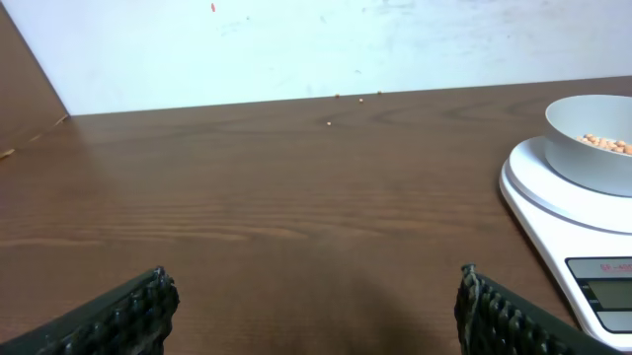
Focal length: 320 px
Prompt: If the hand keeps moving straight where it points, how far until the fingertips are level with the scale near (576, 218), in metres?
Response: 0.151 m

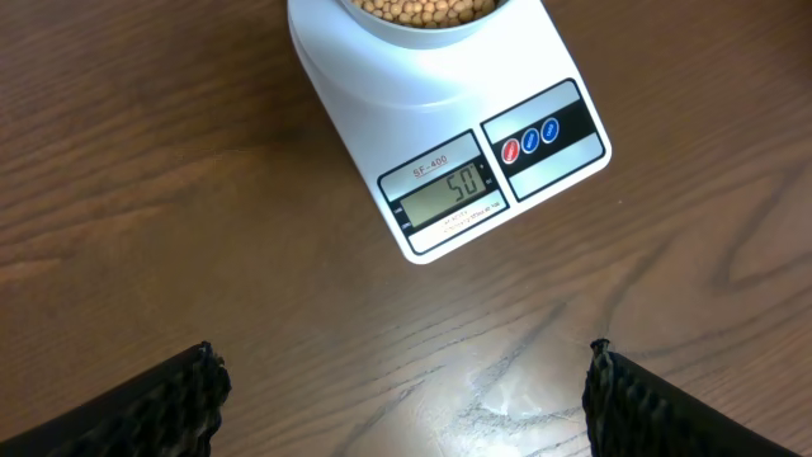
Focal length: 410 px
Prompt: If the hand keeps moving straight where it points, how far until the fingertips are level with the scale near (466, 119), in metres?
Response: 0.187 m

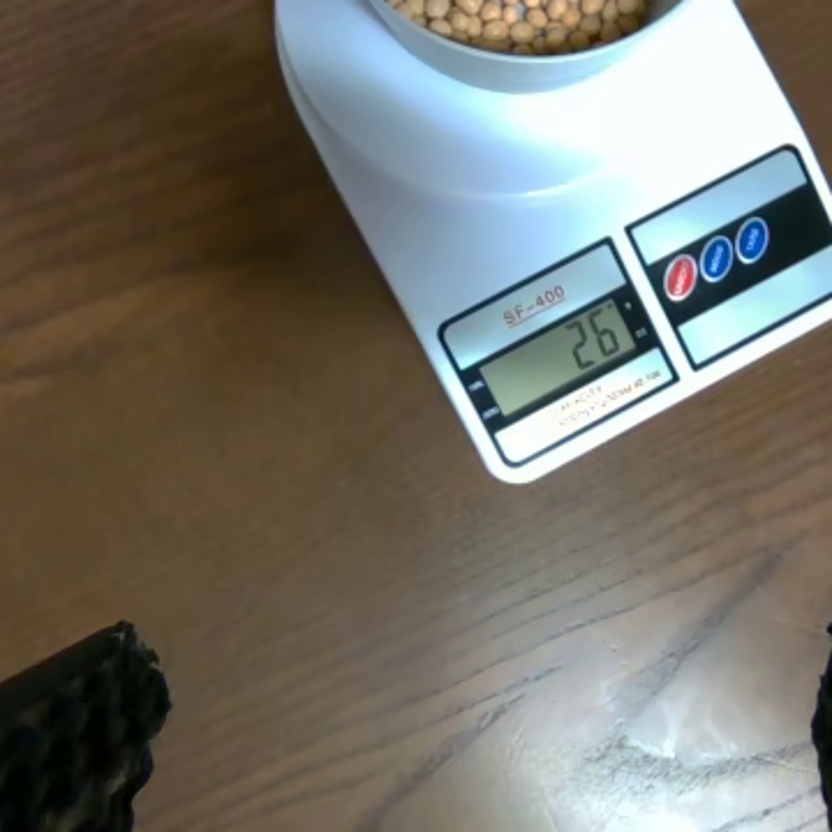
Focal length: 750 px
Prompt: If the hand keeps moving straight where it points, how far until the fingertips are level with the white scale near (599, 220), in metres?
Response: 0.188 m

